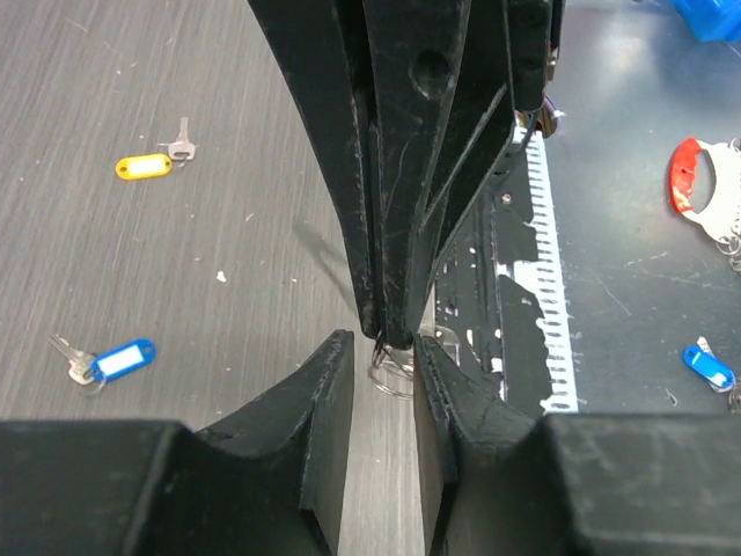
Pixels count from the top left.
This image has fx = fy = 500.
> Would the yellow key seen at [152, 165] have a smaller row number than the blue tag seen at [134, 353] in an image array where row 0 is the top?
Yes
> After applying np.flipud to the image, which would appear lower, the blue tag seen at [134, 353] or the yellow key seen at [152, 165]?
The yellow key
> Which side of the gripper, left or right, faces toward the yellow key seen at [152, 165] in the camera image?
Left
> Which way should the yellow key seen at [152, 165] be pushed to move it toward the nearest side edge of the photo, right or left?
Left
